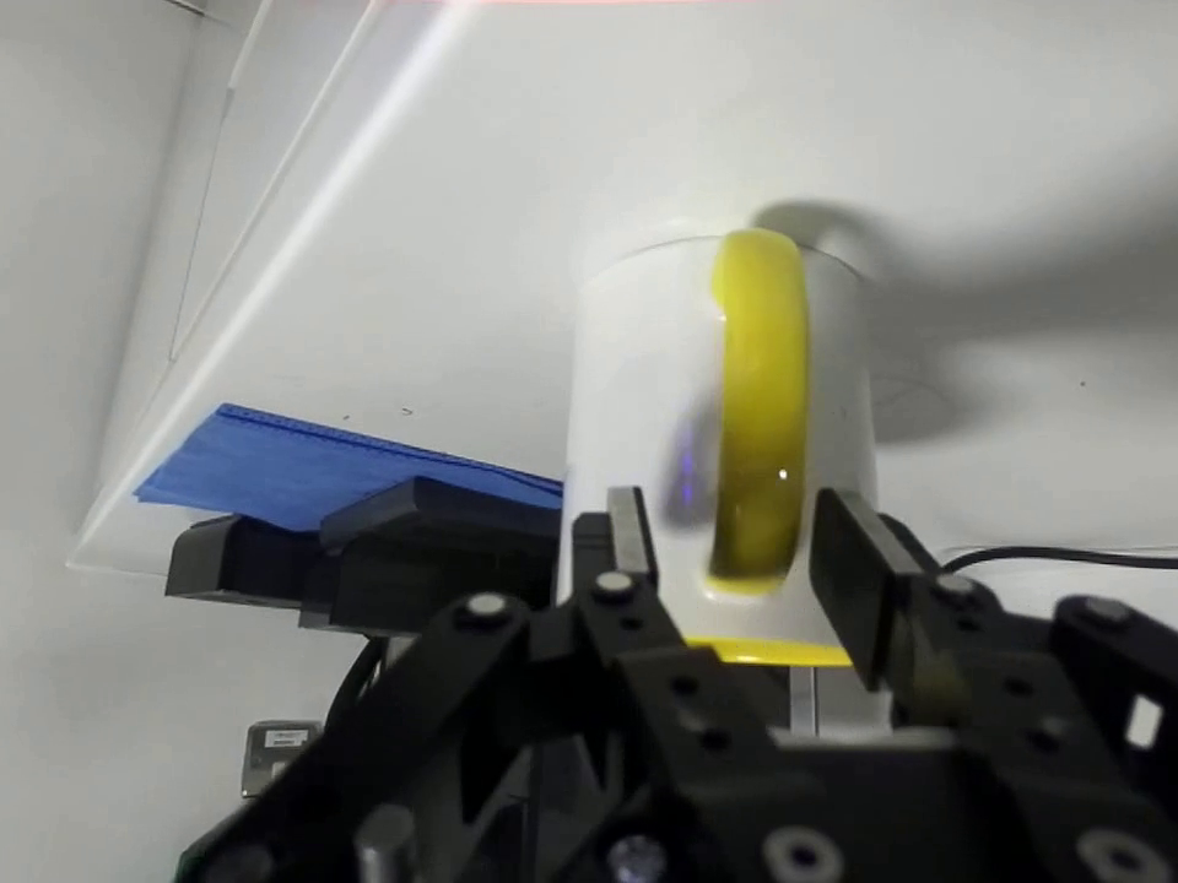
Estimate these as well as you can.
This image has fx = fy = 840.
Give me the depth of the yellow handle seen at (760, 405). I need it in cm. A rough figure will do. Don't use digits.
Sixteen centimetres
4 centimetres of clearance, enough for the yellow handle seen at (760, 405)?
Yes
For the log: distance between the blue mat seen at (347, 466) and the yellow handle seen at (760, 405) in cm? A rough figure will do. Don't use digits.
Thirty-one centimetres
